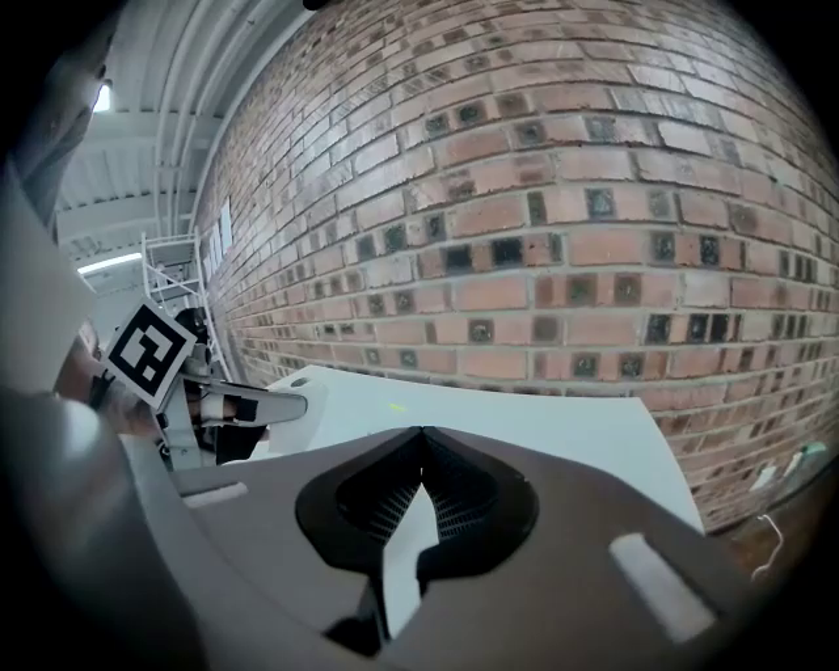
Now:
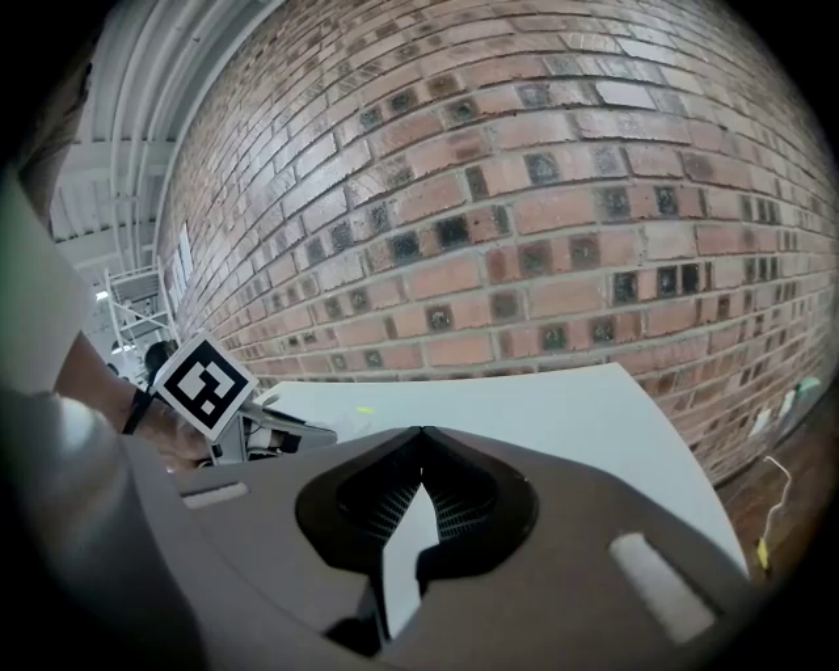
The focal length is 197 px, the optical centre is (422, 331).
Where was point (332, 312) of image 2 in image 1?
[374, 308]
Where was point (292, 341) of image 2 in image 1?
[328, 329]
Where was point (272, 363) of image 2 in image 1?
[302, 346]
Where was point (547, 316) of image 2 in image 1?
[582, 345]
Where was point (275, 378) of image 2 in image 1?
[304, 360]
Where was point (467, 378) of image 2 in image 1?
[496, 390]
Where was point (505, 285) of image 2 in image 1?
[549, 310]
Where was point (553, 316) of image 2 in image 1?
[589, 345]
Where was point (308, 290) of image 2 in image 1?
[353, 284]
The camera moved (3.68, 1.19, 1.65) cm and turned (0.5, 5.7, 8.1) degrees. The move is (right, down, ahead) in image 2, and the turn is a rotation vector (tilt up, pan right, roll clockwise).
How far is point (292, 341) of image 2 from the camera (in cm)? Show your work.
In image 1: (328, 329)
Lens distortion: too large to triangulate
Depth ≈ 45.8 cm
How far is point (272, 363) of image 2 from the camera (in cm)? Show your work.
In image 1: (302, 346)
Lens distortion: too large to triangulate
Depth ≈ 53.9 cm
